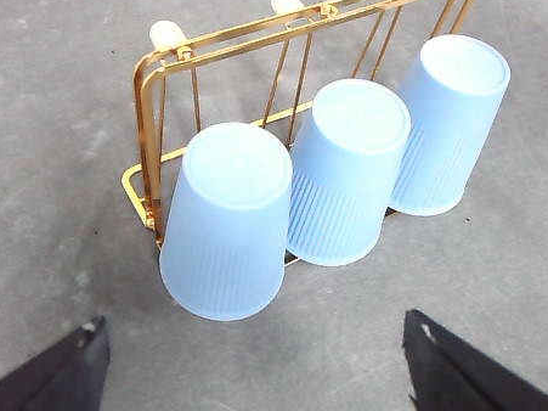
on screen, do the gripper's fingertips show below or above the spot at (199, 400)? The gripper's fingertips appear above the spot at (199, 400) in the photo.
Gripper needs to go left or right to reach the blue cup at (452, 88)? Should be right.
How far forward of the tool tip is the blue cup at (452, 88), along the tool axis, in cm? 22.8 centimetres more.
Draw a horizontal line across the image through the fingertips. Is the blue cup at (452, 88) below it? No.
